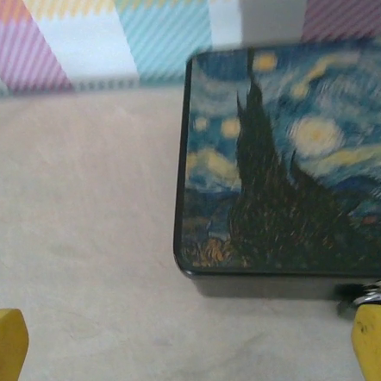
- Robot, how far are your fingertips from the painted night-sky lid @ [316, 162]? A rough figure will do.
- 15 cm.
